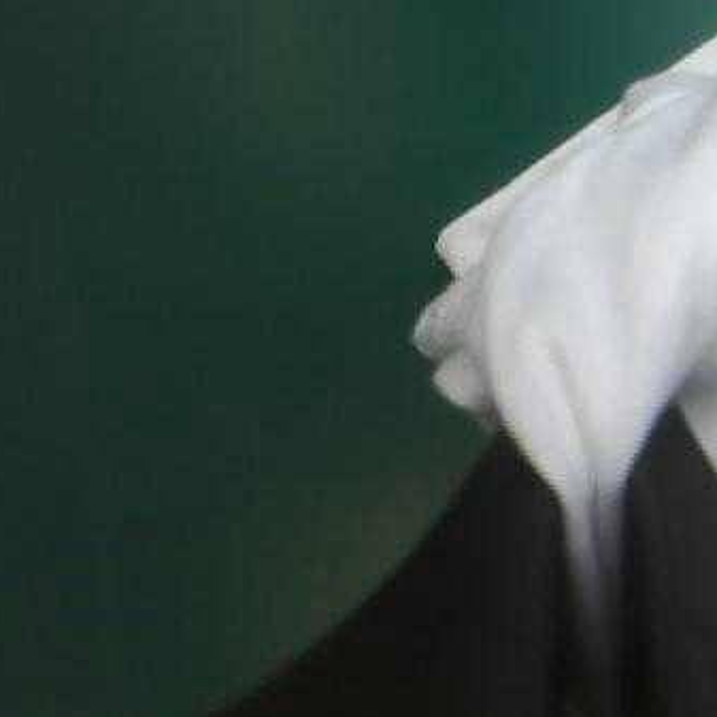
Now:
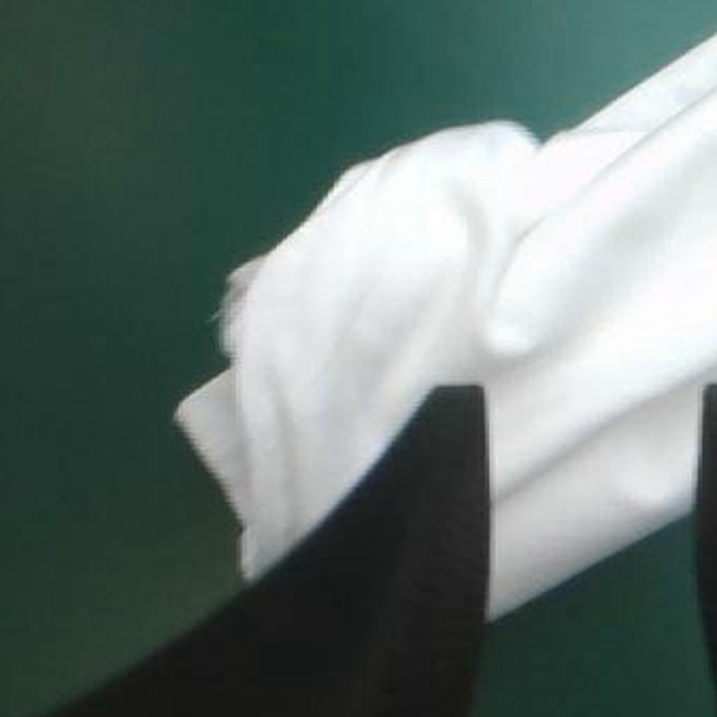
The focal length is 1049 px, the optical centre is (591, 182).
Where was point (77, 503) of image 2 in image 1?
[300, 369]
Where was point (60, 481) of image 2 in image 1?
[282, 345]
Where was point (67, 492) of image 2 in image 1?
[289, 357]
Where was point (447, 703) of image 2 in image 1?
on the gripper
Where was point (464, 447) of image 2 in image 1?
on the gripper
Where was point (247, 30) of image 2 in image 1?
out of view
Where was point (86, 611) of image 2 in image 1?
[310, 493]
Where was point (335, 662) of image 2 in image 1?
on the gripper
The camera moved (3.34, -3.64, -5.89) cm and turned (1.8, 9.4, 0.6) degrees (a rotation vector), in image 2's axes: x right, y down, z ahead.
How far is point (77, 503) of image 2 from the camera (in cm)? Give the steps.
Match in image 1: (300, 369)
Lens distortion: too large to triangulate
Depth by eye ≈ 30.3 cm
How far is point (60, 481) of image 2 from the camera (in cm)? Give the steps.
Match in image 1: (282, 345)
Lens distortion: too large to triangulate
Depth by eye ≈ 30.5 cm
